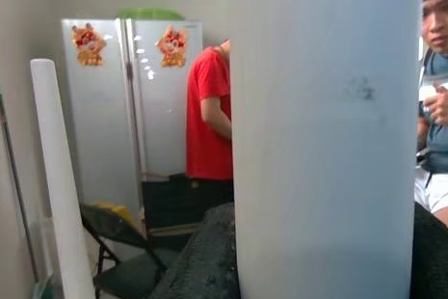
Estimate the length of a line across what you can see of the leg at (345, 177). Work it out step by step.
Physical span ≈ 2.9 cm
Edges: (235, 177), (412, 177)
Span in pixels = 412 - 235 = 177 px
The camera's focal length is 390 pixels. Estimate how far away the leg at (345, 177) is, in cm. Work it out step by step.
Depth = focal length · physical span / span in pixels = 390 · 2.9 / 177 = 6.4 cm
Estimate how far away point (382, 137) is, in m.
0.06
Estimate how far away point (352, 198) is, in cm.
6.0
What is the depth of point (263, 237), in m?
0.06
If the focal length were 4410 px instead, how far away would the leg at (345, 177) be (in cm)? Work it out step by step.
Depth = focal length · physical span / span in pixels = 4410 · 2.9 / 177 = 72.3 cm
